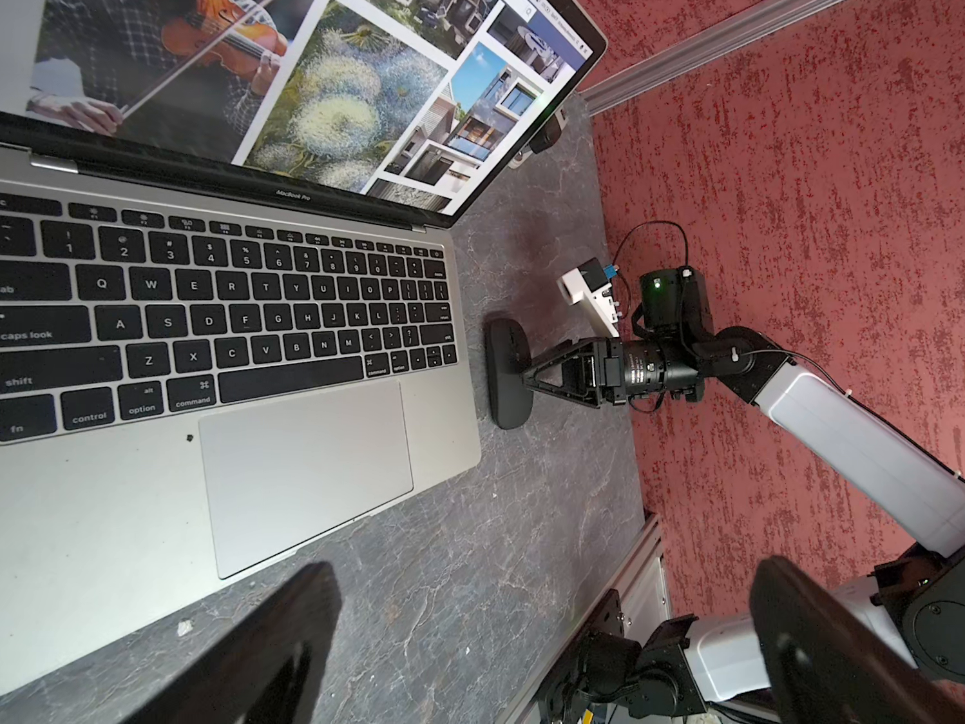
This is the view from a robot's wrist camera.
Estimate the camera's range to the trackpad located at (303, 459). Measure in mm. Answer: 283 mm
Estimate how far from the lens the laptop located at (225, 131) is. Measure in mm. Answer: 236 mm
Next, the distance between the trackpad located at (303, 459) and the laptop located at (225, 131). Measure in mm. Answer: 186 mm
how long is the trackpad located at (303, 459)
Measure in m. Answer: 0.131 m
